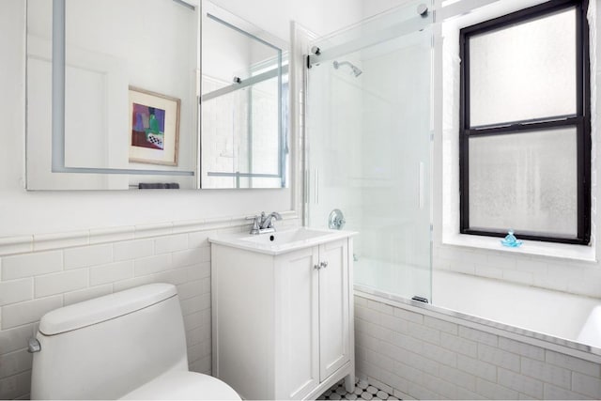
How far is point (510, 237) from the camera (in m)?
2.332
